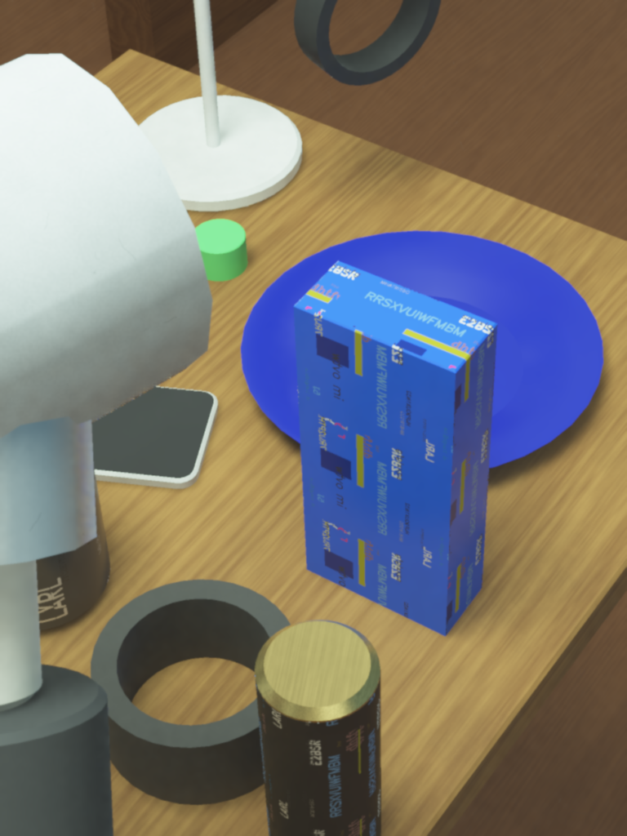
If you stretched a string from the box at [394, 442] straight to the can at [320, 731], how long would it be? around 16.5 cm
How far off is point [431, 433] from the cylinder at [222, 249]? around 33.1 cm
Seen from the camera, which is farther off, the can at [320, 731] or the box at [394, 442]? the box
